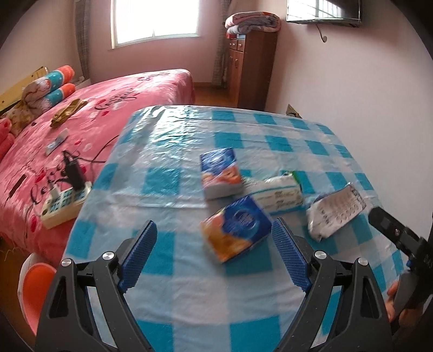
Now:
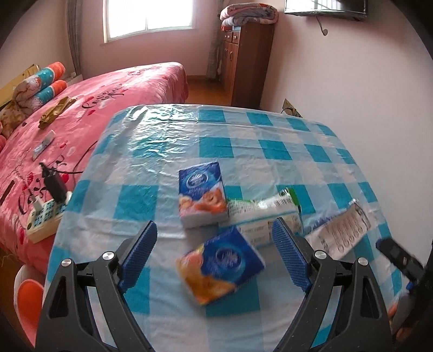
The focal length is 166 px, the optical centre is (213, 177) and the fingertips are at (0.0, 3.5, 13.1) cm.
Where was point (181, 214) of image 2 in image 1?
[204, 185]
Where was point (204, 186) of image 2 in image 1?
[222, 165]
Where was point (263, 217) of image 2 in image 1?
[271, 188]
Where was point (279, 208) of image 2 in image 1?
[284, 182]
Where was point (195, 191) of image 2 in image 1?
[215, 168]
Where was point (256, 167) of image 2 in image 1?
[263, 156]
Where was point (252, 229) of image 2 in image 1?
[263, 198]
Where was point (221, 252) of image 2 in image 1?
[239, 213]
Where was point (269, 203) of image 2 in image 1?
[275, 179]
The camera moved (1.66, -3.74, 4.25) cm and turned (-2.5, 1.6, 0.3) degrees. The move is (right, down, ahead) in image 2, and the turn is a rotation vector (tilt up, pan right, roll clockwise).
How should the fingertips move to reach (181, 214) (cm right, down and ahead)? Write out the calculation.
Match in image 1: (204, 185)
Lens distortion: small
Without the rotation = (204, 185) rotated by (2.5, -1.6, -0.3) degrees = (199, 178)
Disparity in y = 178 − 214 = -36 px
Pixels from centre = 178 − 177 = 1 px
Depth = (focal length × move down − pixels from centre × move ahead) / disparity = (166 × (-3.74) − 1 × 4.25) / (-36) = (-620.84 − 4.25) / (-36) = -625.09 / (-36) = 17.4 cm
Right of the camera ≈ -3.5 cm
Down from the camera ≈ 4.0 cm
From the fingertips = (right, down, depth) − fingertips = (-3.5, 4.0, 17.4) − (0.0, 3.5, 13.1) = (-3.5, 0.5, 4.3) cm
Between the fingers? no
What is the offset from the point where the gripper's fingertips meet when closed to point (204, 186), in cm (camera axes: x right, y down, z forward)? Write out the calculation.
Match in image 1: (222, 165)
Lens distortion: small
Without the rotation = (222, 165) rotated by (2.5, -1.6, -0.3) degrees = (217, 158)
Disparity in y = 158 − 186 = -28 px
Pixels from centre = 158 − 177 = -19 px
Depth = (focal length × move down − pixels from centre × move ahead) / disparity = (166 × (-3.74) − (-19) × 4.25) / (-28) = (-620.84 − (-80.75)) / (-28) = -540.09 / (-28) = 19.3 cm
Right of the camera = (x − centre x) × depth / focal length = (204 − 213) × 19.3 / 166 = -1.0 cm
Down from the camera = (y − centre y) × depth / focal length = (186 − 177) × 19.3 / 166 = 1.0 cm
From the fingertips = (right, down, depth) − fingertips = (-1.0, 1.0, 19.3) − (0.0, 3.5, 13.1) = (-1.0, -2.5, 6.2) cm
Between the fingers? no
